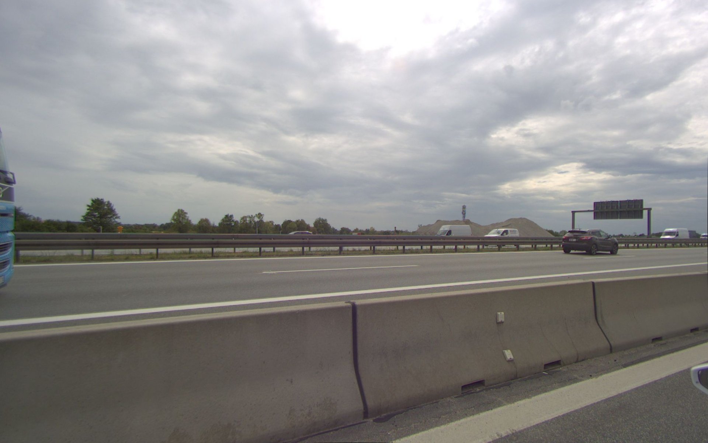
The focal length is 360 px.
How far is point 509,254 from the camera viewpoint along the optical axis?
18.5m

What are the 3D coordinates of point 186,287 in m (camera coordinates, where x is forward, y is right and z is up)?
(7.64, -3.59, -1.28)

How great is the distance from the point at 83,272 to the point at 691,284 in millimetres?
13121

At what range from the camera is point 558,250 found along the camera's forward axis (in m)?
23.2

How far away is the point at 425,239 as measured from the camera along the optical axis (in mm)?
20621

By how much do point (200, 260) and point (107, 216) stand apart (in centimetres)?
7436

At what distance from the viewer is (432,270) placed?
11.6 m

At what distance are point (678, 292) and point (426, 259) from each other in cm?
940

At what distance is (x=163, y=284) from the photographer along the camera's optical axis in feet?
26.3

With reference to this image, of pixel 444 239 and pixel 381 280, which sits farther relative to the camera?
pixel 444 239

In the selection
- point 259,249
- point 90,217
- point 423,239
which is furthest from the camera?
point 90,217

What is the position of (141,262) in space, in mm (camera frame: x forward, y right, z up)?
(11602, -6874, -1168)

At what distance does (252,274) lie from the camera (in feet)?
32.2

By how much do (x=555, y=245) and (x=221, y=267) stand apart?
745 inches

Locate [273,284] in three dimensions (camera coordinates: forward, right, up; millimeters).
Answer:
(8459, -1950, -1336)

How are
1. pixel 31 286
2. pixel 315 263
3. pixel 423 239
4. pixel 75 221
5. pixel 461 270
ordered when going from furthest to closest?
pixel 75 221
pixel 423 239
pixel 315 263
pixel 461 270
pixel 31 286

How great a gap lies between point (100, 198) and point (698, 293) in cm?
8576

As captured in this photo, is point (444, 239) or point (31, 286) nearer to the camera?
point (31, 286)

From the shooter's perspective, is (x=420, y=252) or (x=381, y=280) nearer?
(x=381, y=280)

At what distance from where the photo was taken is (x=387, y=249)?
64.1ft

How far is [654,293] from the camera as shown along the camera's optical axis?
5.46m

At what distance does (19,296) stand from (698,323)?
1145 centimetres

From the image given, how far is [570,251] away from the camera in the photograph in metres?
21.2
